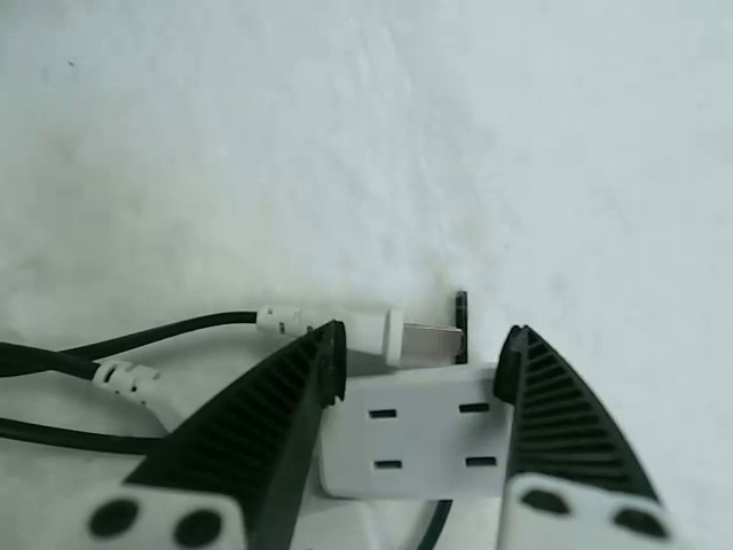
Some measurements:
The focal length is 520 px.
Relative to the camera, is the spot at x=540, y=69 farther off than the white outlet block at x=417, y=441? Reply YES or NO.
YES
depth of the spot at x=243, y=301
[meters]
I'd estimate 0.152 m.
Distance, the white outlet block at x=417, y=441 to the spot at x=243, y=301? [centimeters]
About 6.3 cm.
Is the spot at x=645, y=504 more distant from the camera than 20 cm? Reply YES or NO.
NO
